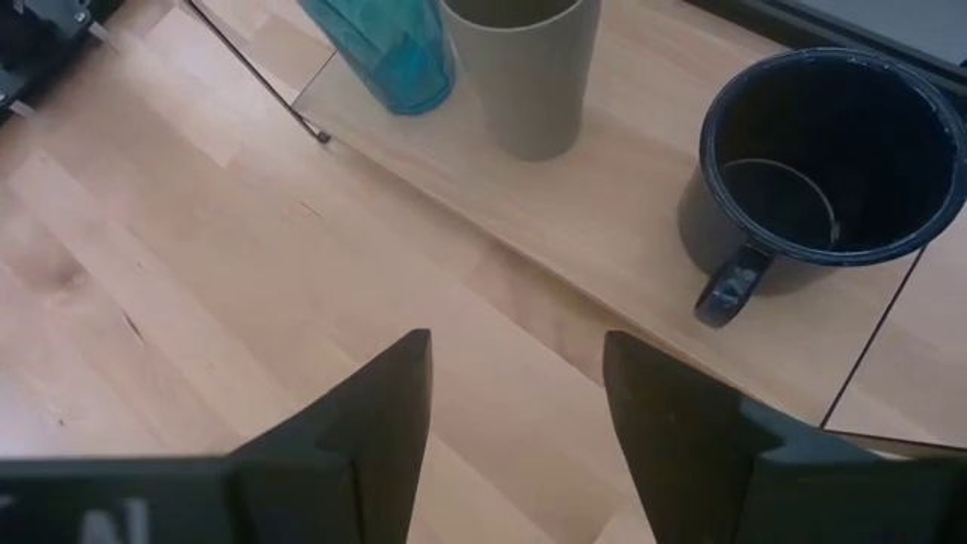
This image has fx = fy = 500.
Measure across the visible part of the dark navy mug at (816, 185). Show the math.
Real span: about 10.0 cm
Opposite edges: (767, 57), (848, 266)
Apparent span = sqrt((848 - 767)^2 + (266 - 57)^2) = 224 px
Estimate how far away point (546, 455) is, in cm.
31.5
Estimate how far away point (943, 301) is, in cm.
29.3
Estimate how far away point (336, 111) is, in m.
0.369
